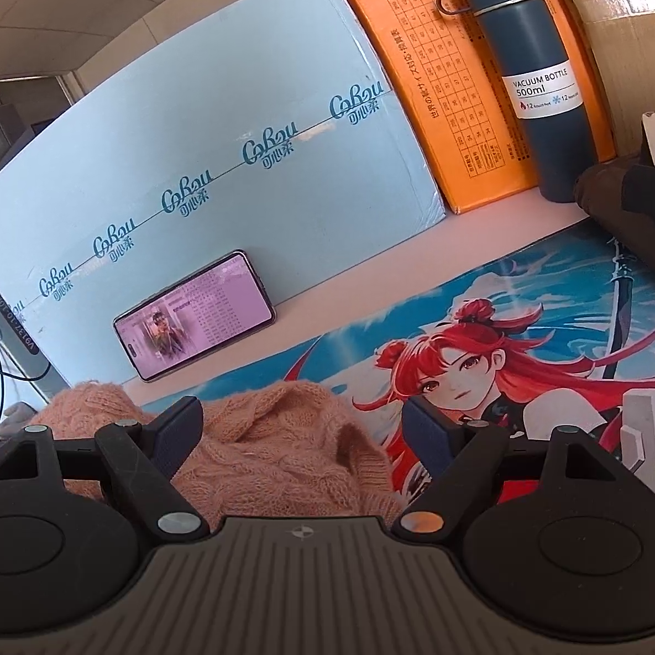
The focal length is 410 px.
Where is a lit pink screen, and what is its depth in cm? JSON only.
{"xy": [198, 324], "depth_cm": 39.0}
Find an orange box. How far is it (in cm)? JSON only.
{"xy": [457, 103], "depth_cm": 33.0}
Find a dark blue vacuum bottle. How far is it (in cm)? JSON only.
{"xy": [540, 80], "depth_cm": 24.8}
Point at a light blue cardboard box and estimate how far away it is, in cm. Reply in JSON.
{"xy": [214, 158], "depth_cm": 34.8}
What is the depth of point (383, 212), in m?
0.38
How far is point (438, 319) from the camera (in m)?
0.26
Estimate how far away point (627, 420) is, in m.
0.13
